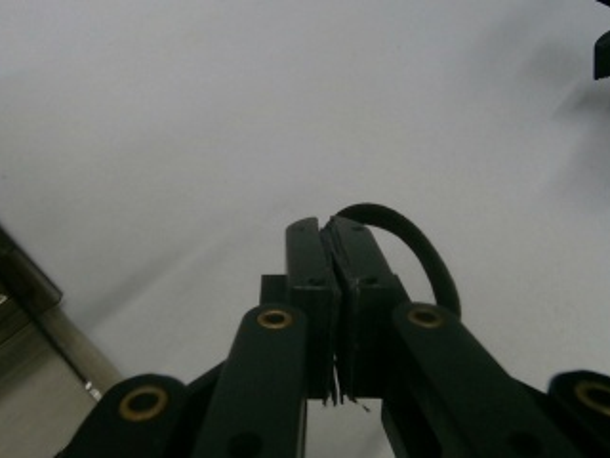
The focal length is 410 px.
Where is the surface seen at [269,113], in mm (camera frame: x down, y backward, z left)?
(-61, -218, 19)

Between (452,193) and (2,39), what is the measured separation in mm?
256

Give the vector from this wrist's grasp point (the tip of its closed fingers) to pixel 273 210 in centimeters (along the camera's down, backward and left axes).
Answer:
(-1.5, -7.3, 1.8)

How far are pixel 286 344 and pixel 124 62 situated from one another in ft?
0.70

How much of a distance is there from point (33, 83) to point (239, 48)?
11.3cm

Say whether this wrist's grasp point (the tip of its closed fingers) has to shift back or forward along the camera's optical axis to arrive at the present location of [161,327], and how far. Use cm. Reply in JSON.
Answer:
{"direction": "forward", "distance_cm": 3.8}

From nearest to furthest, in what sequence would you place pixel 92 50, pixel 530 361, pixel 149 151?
pixel 530 361, pixel 149 151, pixel 92 50

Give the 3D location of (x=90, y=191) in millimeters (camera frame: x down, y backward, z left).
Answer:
(-16, -175, 95)

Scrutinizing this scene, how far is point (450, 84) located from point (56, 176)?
0.736 ft

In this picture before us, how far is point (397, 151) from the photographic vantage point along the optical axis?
8.62 inches

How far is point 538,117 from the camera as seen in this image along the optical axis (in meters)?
0.25

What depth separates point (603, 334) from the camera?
18.3cm

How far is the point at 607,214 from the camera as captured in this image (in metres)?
0.22

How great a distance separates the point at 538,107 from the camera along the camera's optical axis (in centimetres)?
25.9

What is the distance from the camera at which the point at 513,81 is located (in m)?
0.27

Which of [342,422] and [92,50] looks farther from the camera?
[92,50]

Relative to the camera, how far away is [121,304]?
15.2 centimetres

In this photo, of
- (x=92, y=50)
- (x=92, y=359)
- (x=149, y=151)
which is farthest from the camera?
(x=92, y=50)

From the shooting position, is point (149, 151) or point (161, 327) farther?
point (149, 151)

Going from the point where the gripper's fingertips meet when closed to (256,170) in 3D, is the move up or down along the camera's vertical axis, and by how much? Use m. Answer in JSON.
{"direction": "up", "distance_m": 0.034}

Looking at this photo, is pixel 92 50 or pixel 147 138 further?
pixel 92 50

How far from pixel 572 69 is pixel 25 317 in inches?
13.56

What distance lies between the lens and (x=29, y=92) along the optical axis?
19.9 centimetres

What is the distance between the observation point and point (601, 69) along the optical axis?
244 millimetres

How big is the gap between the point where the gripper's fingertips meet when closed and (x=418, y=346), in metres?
0.05

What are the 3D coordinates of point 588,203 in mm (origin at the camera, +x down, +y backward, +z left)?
(-13, -223, -146)
